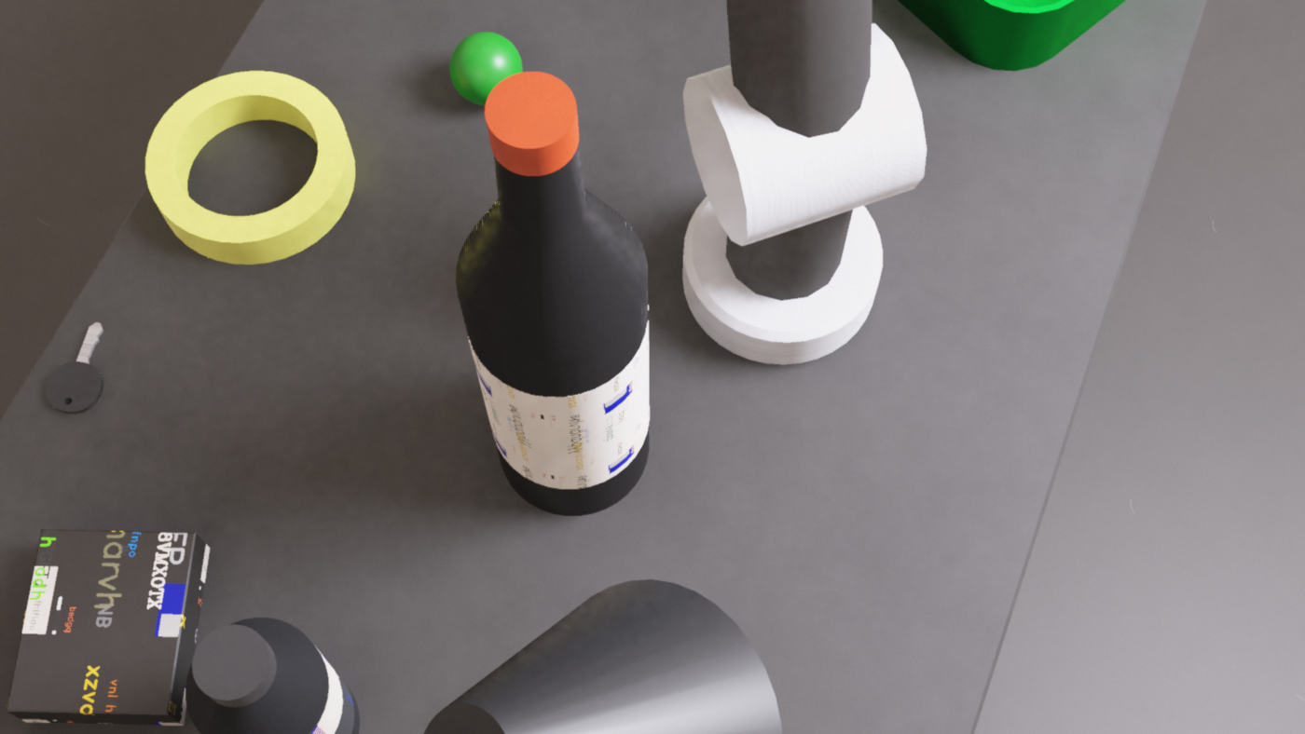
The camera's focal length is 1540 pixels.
> In this picture, how far from the camera is point x=799, y=299 in cm?
77.3 cm.
> How far is the ball seen at x=483, y=65 from where the picture was taken in cm?
82.8 cm.
> Is the camera closer to the bottle seen at x=556, y=311 than to point x=125, y=41? Write 1 for yes and 0 for no.
1
> Need the closer of the key seen at x=77, y=379 and point x=770, y=27 to the camera.
Point x=770, y=27.
